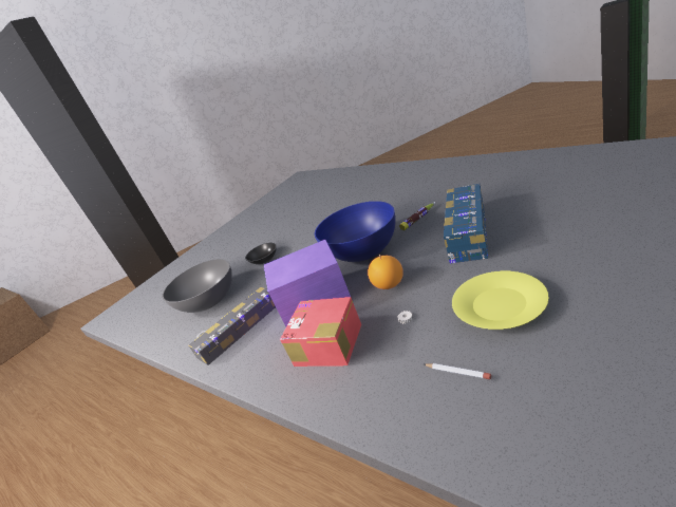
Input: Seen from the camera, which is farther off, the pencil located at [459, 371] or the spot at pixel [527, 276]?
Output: spot at pixel [527, 276]
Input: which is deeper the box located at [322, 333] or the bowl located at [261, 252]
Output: bowl
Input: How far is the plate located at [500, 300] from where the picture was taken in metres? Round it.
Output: 0.69
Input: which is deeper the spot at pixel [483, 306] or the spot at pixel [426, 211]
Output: spot at pixel [426, 211]
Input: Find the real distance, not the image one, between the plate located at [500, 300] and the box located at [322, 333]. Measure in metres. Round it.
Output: 0.30
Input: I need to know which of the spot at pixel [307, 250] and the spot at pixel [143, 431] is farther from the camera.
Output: spot at pixel [143, 431]
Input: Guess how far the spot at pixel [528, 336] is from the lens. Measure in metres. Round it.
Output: 0.62
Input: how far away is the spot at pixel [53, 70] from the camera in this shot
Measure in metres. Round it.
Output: 1.61
